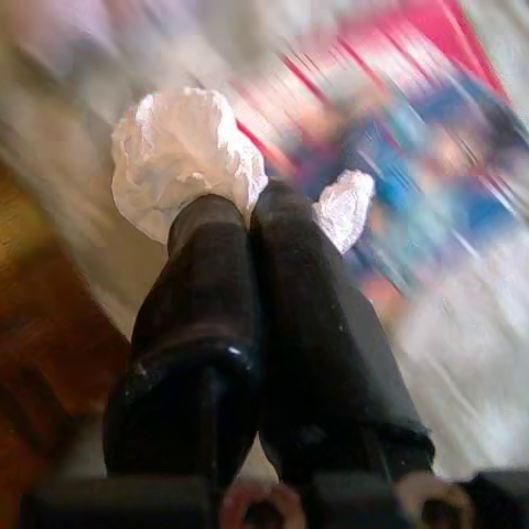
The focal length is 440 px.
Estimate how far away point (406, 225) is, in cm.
23.3
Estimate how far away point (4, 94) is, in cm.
25.2
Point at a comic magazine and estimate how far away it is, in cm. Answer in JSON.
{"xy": [391, 96], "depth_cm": 22.7}
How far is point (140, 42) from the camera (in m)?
0.220
